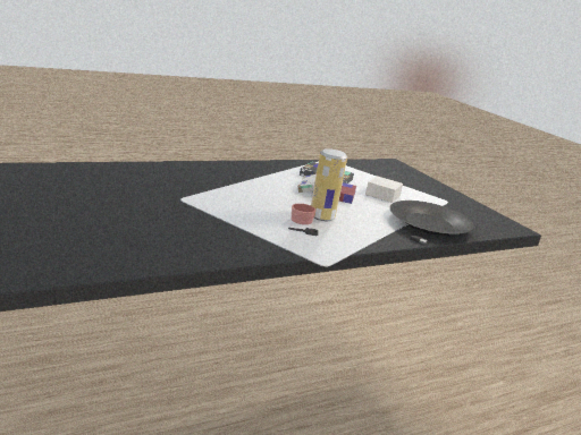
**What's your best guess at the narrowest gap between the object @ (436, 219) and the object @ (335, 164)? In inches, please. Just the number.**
5

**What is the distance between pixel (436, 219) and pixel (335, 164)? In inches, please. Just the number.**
11

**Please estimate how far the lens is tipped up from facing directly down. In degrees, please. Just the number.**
68

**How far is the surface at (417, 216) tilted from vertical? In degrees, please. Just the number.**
88

